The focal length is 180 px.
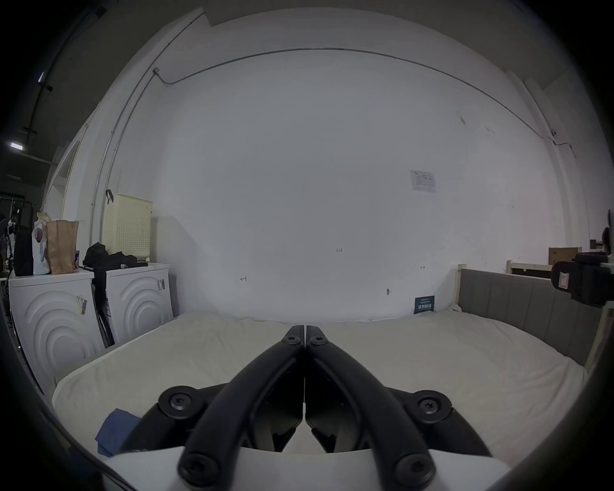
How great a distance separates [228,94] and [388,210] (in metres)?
1.784

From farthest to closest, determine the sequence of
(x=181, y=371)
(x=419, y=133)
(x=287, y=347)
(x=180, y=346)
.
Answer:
(x=419, y=133), (x=180, y=346), (x=181, y=371), (x=287, y=347)

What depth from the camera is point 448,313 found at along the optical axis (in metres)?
0.955

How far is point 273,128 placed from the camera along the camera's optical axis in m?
1.202

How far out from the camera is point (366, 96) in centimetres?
117.0

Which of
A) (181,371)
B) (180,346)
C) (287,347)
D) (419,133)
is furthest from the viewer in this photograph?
(419,133)

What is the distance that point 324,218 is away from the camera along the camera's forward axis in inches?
46.11

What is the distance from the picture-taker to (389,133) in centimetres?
115.8

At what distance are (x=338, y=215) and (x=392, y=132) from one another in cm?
84.1

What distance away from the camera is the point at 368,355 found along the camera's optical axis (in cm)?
66.2

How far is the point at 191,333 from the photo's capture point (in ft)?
2.496

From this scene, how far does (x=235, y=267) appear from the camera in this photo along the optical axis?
3.918ft

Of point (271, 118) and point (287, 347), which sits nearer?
point (287, 347)

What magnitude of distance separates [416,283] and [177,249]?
1.841 m

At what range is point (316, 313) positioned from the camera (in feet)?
3.782

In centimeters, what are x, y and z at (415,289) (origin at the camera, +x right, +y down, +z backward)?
(76.9, 30.7, -112.5)

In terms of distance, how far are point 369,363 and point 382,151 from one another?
4.378 feet

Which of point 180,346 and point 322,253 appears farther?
point 322,253

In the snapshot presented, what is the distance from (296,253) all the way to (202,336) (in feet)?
2.445

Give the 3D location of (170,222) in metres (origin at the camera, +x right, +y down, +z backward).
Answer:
(-1.139, -0.203, -1.239)

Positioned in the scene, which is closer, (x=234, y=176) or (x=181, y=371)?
(x=181, y=371)

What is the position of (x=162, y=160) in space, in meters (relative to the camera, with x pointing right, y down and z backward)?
(-1.400, -0.828, -1.263)

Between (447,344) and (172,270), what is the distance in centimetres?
189.6
